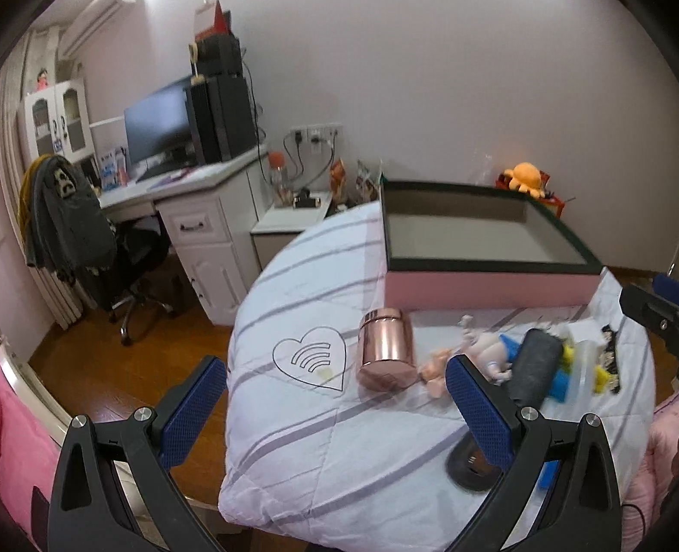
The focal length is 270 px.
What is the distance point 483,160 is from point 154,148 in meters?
1.65

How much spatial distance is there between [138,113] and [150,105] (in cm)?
10.1

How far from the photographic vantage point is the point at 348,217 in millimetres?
434

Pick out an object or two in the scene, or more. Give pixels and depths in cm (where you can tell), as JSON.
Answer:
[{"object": "quilt", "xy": [297, 428], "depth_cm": 16.8}, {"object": "copper canister", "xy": [384, 352], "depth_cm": 17.9}, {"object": "jacket", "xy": [69, 216]}, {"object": "swivel chair", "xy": [125, 264], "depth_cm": 98.0}, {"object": "wood floor", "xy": [138, 367], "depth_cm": 100.1}]

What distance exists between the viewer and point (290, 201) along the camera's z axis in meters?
1.19

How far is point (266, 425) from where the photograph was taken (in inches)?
6.70

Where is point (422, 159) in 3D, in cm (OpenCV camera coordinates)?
(39.7, -55.5, 113.3)

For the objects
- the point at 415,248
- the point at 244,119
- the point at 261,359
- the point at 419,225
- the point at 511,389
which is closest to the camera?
the point at 511,389

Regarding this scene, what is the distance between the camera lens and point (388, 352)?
0.18m

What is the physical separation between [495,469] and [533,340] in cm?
11.9

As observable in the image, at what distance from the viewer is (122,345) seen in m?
1.10

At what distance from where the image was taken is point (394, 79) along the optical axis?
931 millimetres

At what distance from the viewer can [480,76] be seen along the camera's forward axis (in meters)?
0.83

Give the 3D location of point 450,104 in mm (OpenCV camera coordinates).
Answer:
(511, -784, 952)

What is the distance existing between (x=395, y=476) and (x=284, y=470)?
7.5 centimetres

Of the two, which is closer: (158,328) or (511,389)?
(511,389)

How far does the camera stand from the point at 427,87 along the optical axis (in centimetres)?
92.6

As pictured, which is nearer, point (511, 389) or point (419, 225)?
point (511, 389)
